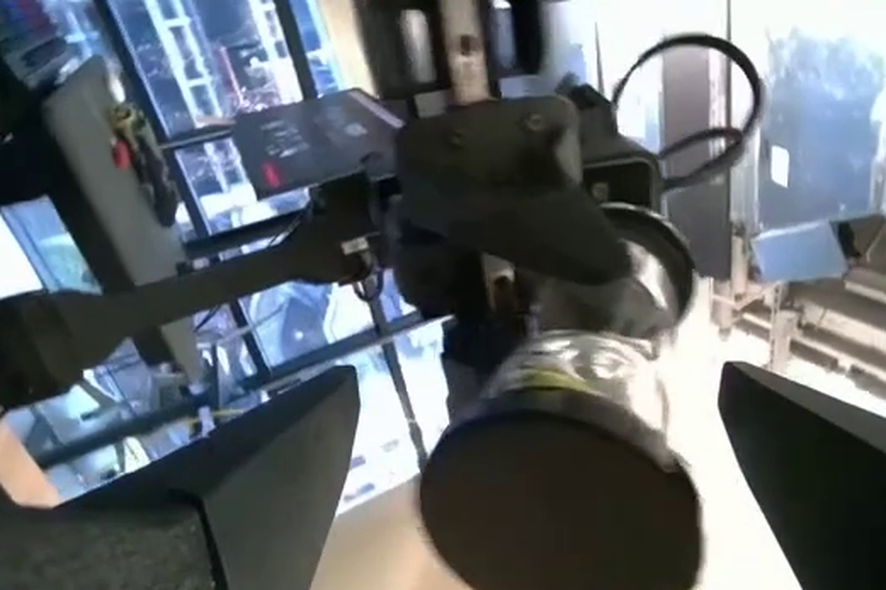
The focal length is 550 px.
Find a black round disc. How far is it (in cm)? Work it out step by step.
Location: (562, 512)
Opposite edges: (420, 493), (694, 493)
Apparent size = 694 - 420 = 274 px
Real size ~ 4.2 cm
Depth = focal length * real size / apparent size = 550 * 4.2 / 274 = 8.4 cm
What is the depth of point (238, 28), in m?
3.042
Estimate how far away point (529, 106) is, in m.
0.165
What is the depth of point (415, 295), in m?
0.205
